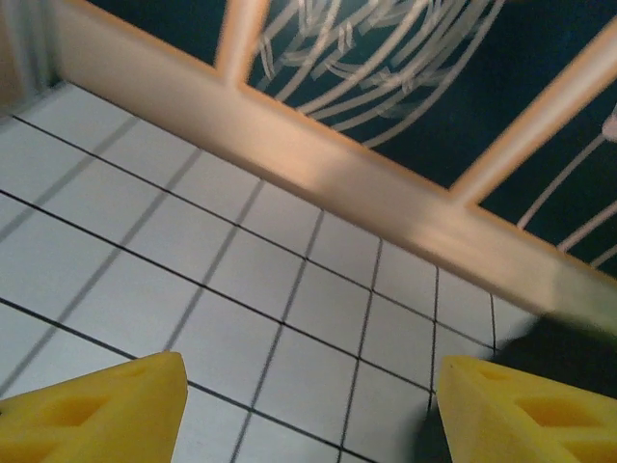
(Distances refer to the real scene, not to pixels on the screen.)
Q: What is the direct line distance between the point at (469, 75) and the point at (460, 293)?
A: Best guess: 31 cm.
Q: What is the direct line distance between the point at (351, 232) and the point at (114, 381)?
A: Best guess: 50 cm.
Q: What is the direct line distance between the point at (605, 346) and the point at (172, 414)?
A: Best guess: 77 cm.
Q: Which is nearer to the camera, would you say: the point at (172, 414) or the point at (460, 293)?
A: It looks like the point at (172, 414) is nearer.
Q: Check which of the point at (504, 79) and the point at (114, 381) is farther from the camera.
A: It would be the point at (504, 79).
